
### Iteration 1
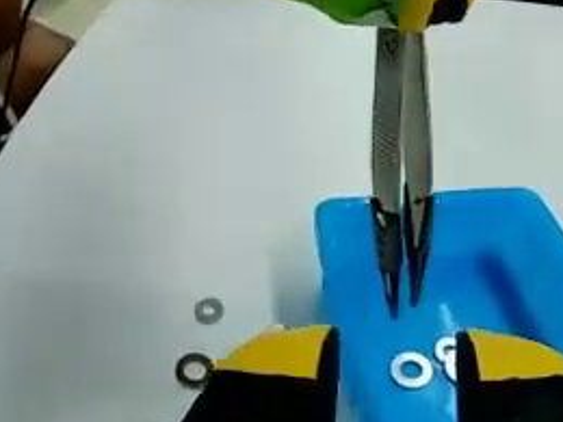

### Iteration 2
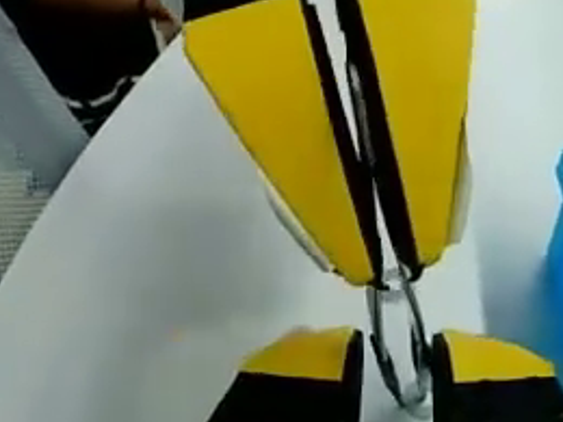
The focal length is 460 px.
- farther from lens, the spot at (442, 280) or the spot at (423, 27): the spot at (442, 280)
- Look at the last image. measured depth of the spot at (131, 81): 79.5 cm
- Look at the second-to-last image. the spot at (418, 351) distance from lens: 21.2 cm
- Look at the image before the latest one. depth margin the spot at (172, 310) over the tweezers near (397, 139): 13.8 cm
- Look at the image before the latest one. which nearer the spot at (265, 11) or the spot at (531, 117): the spot at (531, 117)
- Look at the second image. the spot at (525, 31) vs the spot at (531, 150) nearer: the spot at (531, 150)
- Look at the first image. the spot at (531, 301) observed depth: 21.9 cm
